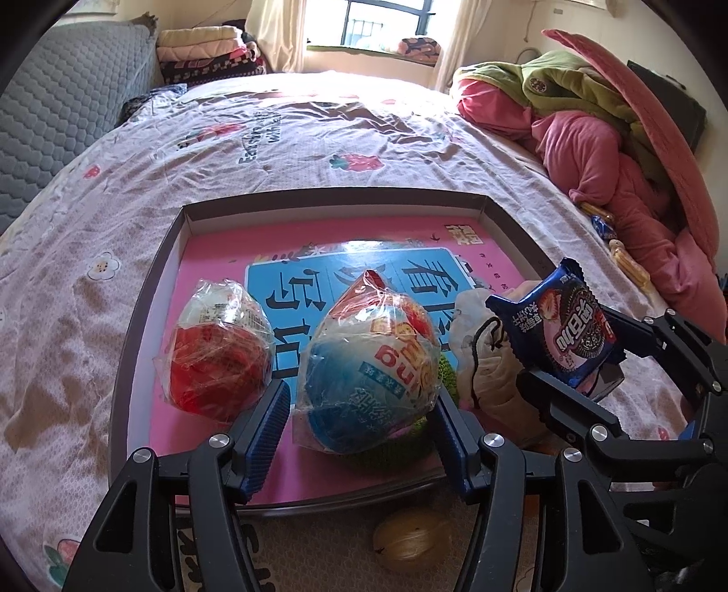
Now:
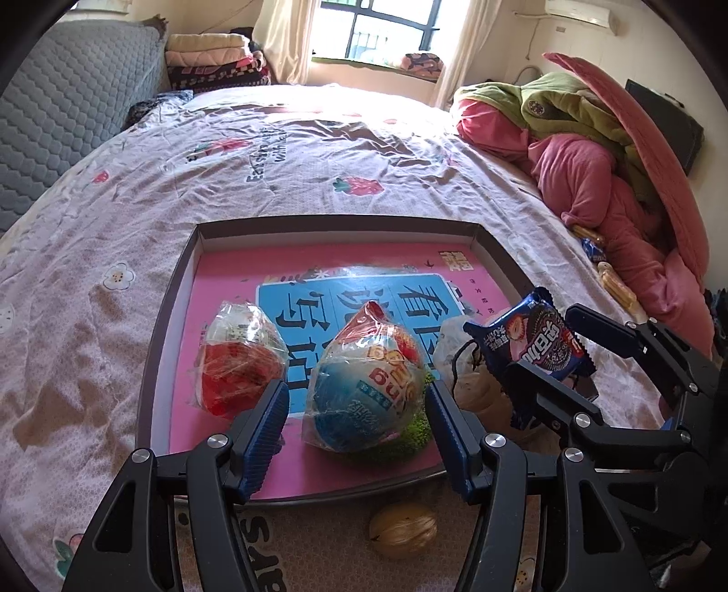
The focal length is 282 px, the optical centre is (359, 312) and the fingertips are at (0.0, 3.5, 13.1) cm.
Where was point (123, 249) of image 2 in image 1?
[109, 238]
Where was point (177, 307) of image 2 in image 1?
[160, 293]
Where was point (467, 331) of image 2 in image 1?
[490, 307]
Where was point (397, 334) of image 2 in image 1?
[405, 304]
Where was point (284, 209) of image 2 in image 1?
[278, 187]
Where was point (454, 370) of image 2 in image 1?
[474, 354]
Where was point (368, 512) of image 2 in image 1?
[373, 520]
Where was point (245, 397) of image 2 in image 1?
[221, 388]
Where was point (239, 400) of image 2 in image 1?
[215, 392]
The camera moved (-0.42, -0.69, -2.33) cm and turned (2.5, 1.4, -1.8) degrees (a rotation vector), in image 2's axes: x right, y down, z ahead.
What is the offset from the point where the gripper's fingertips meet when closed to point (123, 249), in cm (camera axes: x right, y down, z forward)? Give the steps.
Match in image 1: (109, 238)
Lens distortion: too large to triangulate
Depth by eye ≈ 20.5 cm
Right of the camera ≈ -24.0 cm
Down from the camera ≈ -6.4 cm
From the fingertips = (right, down, depth) − fingertips = (-24.0, -6.4, 20.5) − (0.0, 3.5, 13.1) = (-24.0, -9.9, 7.4) cm
Is that point where the fingertips would close? no
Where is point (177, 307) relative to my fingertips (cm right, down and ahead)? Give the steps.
Match in image 1: (160, 293)
Lens distortion: too large to triangulate
Depth by eye ≈ 17.5 cm
Right of the camera ≈ -13.4 cm
Down from the camera ≈ -0.4 cm
From the fingertips = (right, down, depth) − fingertips = (-13.4, -0.4, 17.5) − (0.0, 3.5, 13.1) = (-13.4, -3.9, 4.4) cm
Is that point where the fingertips would close? no
